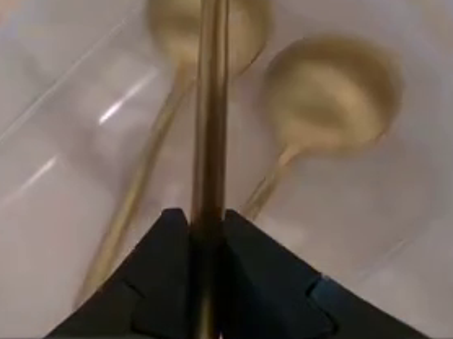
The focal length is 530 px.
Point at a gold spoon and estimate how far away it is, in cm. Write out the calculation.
Location: (333, 85)
Opposite edges: (271, 63), (329, 154)
Size in pixels = √((329 - 271)² + (154 - 63)²) = 108 px
Physical size ≈ 3.4 cm
Depth = focal length × physical size / size in pixels = 530 × 3.4 / 108 = 16.7 cm
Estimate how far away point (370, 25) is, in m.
0.171
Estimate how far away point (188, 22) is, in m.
0.164
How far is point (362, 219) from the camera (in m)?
0.175
